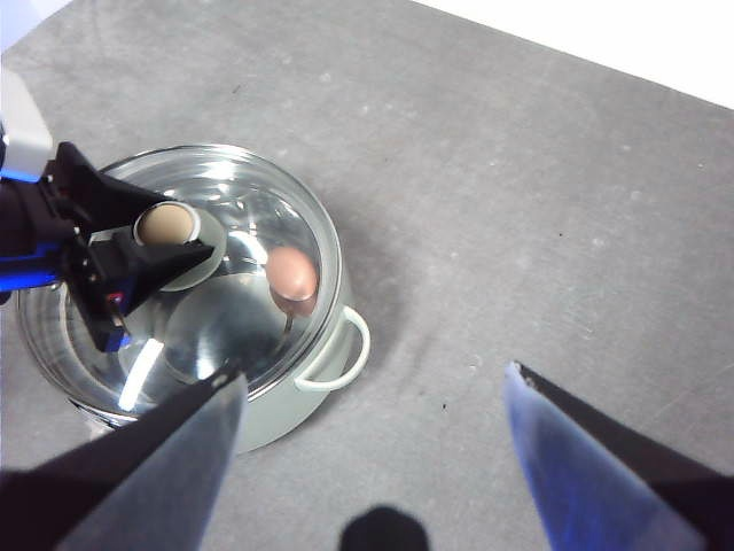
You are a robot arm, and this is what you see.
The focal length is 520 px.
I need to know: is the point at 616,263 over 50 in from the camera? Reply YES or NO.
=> NO.
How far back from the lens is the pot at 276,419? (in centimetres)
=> Approx. 41.3 cm.
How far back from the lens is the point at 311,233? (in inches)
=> Approx. 17.3 in.
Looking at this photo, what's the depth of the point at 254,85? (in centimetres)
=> Approx. 69.5 cm.
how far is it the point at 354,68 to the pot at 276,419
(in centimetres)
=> Approx. 49.7 cm.
